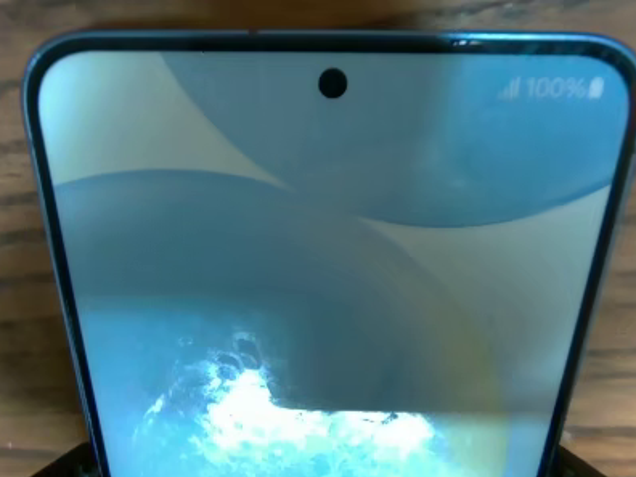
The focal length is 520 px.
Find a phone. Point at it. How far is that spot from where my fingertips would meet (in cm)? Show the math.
Where the fingertips would meet: pixel (303, 474), depth: about 9.5 cm
Phone: pixel (333, 195), depth: about 6.6 cm
Forward = object depth - fingertip depth = 6.6 - 9.5 = -2.9 cm
Right of the fingertips: about 0.4 cm
Down from the fingertips: about -4.6 cm
Distance = sqrt(forward^2 + right^2 + down^2) = sqrt((-2.9)^2 + 0.4^2 + (-4.6)^2) = 5.5 cm
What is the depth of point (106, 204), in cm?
6.6
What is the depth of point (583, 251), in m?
0.069
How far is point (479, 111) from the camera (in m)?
0.061
